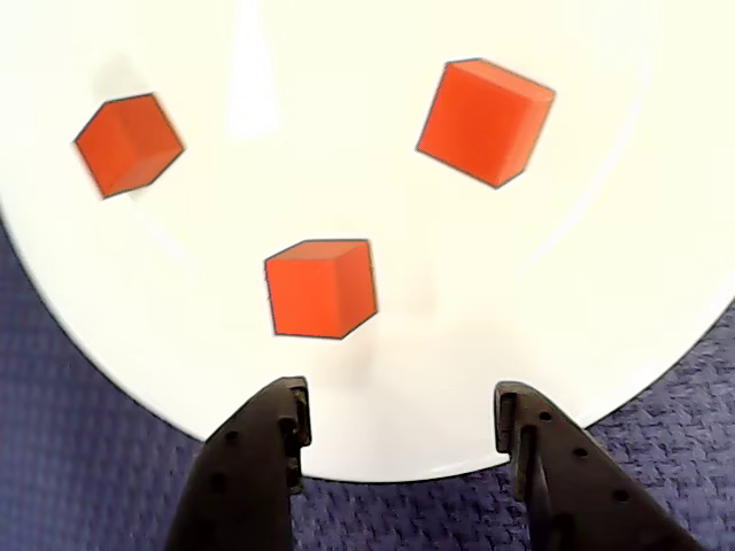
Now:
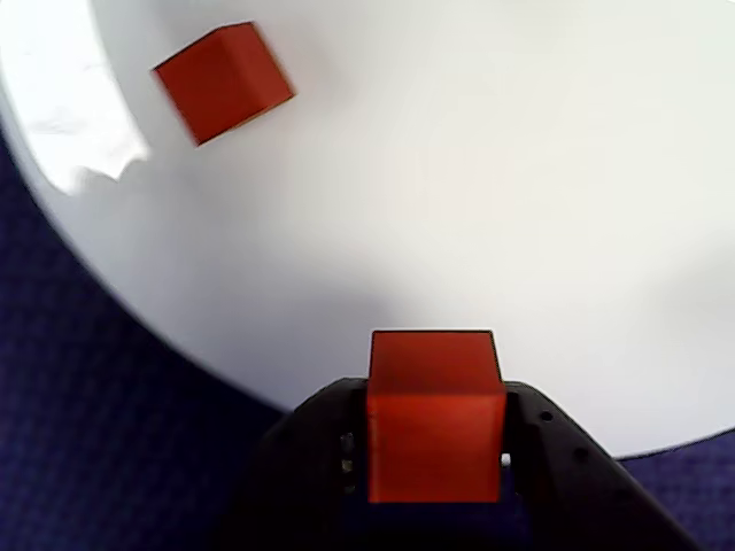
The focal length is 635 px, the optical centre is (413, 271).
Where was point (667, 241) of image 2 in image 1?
[497, 240]
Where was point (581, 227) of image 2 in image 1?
[412, 239]
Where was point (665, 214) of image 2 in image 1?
[487, 212]
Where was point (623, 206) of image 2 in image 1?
[443, 211]
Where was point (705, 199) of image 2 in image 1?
[525, 189]
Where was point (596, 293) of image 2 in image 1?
[441, 301]
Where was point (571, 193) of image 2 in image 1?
[395, 208]
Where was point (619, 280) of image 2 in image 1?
[459, 286]
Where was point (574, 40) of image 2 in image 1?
[367, 66]
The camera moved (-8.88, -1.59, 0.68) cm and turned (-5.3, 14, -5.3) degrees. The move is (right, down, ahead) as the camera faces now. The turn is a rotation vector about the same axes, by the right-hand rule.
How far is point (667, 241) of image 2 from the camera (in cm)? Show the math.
Same point in image 1: (497, 240)
Lens distortion: too large to triangulate
Depth by eye ≈ 16.4 cm
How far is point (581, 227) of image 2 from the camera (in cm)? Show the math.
Same point in image 1: (412, 239)
Lens distortion: small
Without the rotation = (412, 239) rotated by (5.3, -14, 5.3) degrees = (259, 170)
Parallax in x = 259 − 581 = -322 px
Pixels from centre = 259 − 413 = -154 px
Depth = (focal length × move right − pixels from centre × move ahead) / parallax = (635 × (-8.88) − (-154) × 0.68) / (-322) = (-5638.8 − (-104.72)) / (-322) = -5534.08 / (-322) = 17.2 cm
